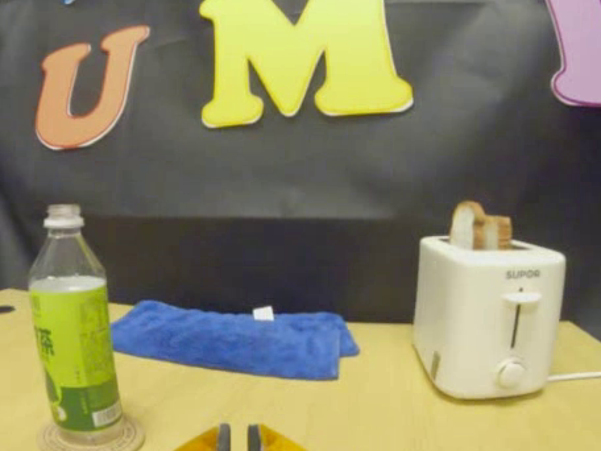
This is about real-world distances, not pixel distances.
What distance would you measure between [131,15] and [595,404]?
1155 mm

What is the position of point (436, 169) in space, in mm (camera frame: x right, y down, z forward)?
(211, -101, 645)

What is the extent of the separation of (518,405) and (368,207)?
0.415 m

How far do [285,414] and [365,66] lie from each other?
595 millimetres

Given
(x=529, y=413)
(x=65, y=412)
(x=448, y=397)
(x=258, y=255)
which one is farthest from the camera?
(x=258, y=255)

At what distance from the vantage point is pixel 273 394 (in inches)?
16.02

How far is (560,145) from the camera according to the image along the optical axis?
0.570 m

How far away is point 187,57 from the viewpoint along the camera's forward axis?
2.634ft

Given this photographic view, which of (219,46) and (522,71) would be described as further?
(219,46)

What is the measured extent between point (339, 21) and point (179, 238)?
54.1 centimetres

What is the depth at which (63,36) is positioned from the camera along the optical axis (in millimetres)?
942

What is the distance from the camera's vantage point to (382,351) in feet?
1.813

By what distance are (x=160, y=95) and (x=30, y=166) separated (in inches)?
17.60

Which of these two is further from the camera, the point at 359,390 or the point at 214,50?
the point at 214,50

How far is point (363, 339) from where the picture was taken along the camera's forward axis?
1.994 feet

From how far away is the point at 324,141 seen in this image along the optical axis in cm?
71.0

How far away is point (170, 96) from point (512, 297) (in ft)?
2.401

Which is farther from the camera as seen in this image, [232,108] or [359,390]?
[232,108]

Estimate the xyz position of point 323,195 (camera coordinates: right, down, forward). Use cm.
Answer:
(3.9, -5.6, 71.2)

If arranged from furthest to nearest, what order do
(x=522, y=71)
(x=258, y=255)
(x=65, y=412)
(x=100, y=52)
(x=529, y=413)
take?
(x=100, y=52), (x=258, y=255), (x=522, y=71), (x=529, y=413), (x=65, y=412)

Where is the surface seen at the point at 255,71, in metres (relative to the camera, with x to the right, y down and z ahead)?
(-0.074, -0.323, 0.753)

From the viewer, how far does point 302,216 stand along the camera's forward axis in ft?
2.369

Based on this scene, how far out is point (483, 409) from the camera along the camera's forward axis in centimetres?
36.2
